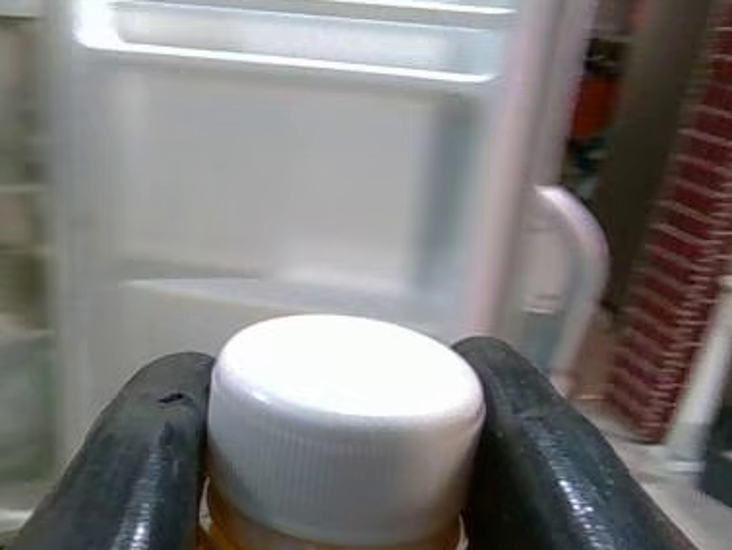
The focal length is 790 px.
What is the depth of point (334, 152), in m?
0.672
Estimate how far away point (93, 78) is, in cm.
63.5
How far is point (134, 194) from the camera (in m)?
0.690
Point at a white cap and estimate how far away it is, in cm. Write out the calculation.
Location: (343, 419)
Opposite edges: (211, 444), (472, 453)
Size in pixels = √((472 − 211)² + (453 − 444)²) = 261 px
Real size ≈ 2.6 cm
Depth = focal length × real size / size in pixels = 790 × 2.6 / 261 = 7.9 cm
